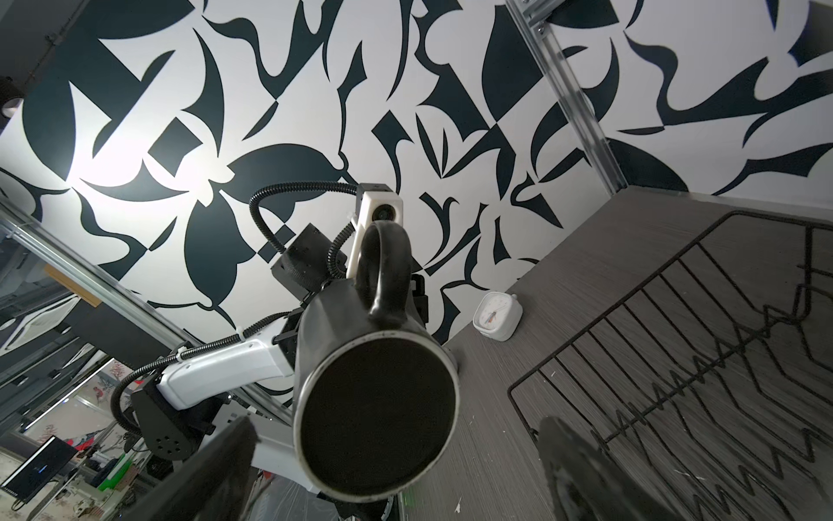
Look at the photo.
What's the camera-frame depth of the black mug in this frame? About 131 millimetres
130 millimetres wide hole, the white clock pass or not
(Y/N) Y
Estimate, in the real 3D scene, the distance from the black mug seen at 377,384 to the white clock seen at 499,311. About 536 millimetres
